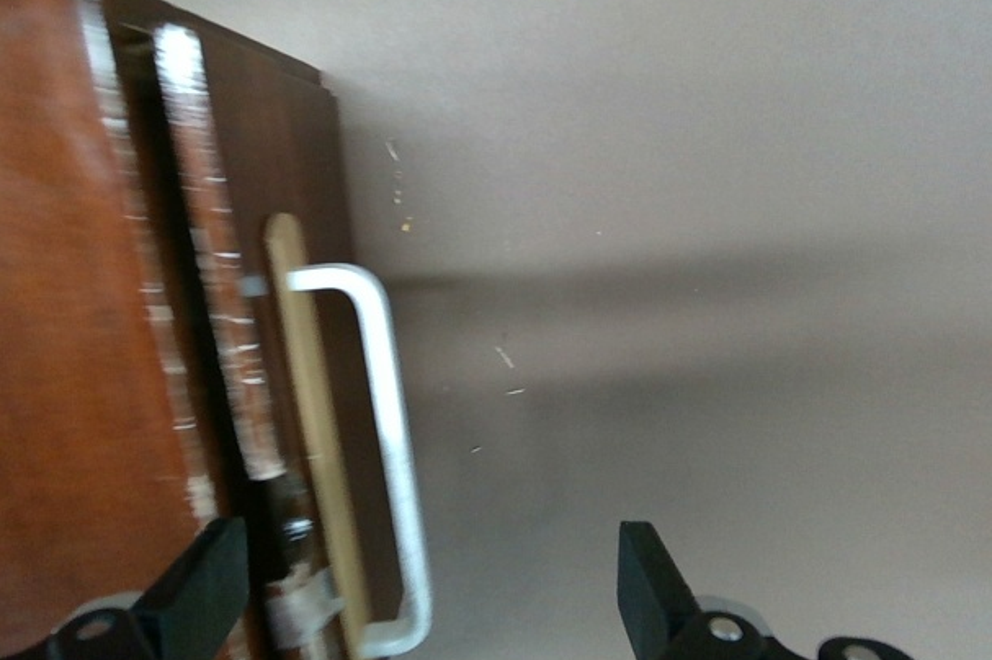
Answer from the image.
Operator question: how far should I jog the arm left/right and up/down to center on the handle near (388, 639), in metres?
left by 0.024, down by 0.081
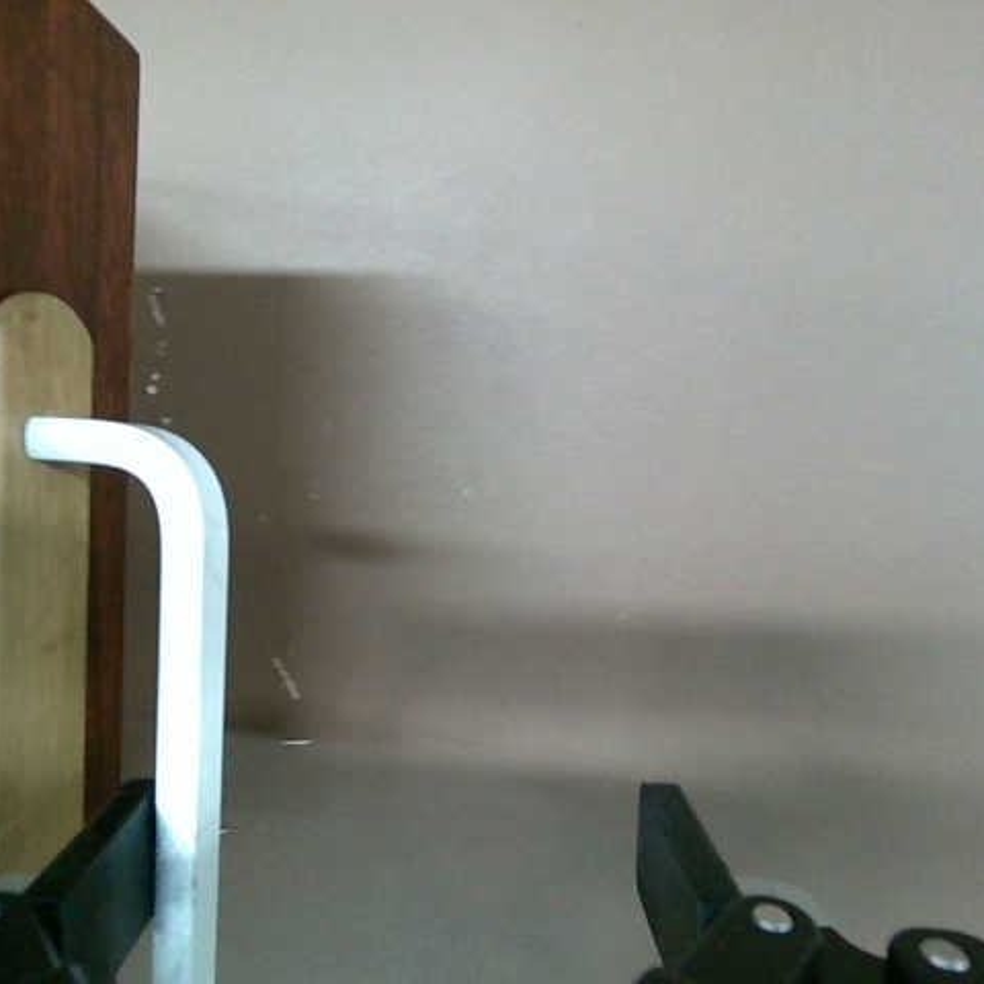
Operator question: how far should I jog the arm left/right and up/down to center on the white handle near (175, 472), in metres?
left by 0.039, up by 0.069
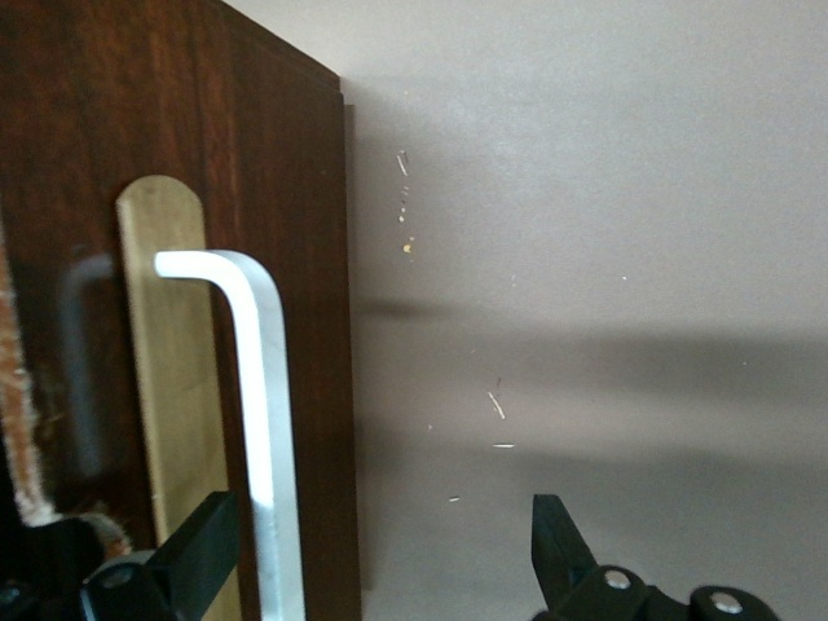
Operator question: how far should I jog the arm left/right and up/down to center on the white handle near (249, 287), in metres?
left by 0.034, up by 0.072
